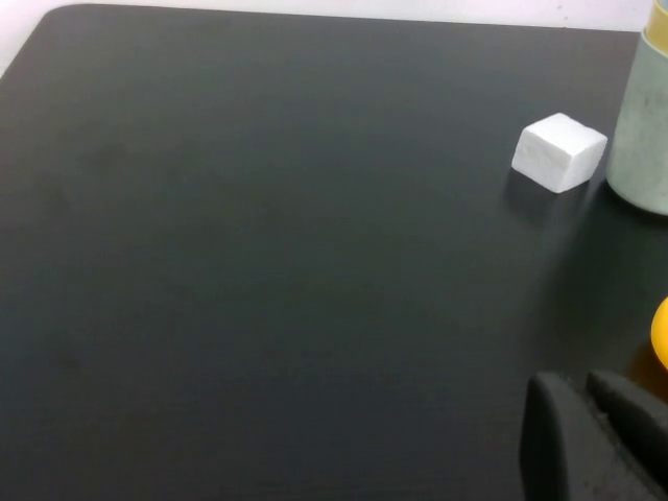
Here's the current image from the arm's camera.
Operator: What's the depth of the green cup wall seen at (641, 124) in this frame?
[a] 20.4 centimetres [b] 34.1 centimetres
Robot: [b]
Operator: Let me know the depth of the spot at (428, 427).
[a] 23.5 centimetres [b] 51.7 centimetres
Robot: [a]
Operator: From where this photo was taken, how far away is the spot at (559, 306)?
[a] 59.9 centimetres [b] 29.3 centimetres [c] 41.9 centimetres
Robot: [b]
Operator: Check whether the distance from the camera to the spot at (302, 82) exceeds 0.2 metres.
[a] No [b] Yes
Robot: [b]
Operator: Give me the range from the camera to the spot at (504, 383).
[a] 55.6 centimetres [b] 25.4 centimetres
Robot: [b]
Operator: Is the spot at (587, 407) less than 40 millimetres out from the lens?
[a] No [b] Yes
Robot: [a]
